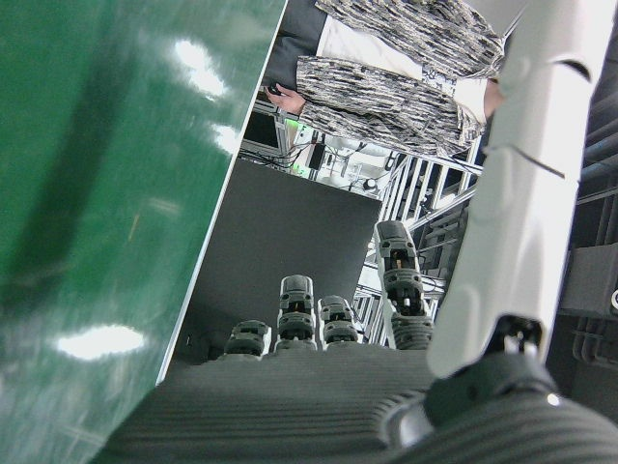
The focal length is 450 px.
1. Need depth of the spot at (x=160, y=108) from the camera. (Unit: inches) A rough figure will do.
5
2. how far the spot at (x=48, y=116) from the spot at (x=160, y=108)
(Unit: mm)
56
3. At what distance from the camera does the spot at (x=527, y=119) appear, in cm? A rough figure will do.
7
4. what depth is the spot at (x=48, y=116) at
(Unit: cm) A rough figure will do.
9
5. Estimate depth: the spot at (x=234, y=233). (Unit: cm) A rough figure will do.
59
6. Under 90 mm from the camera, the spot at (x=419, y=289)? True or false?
false
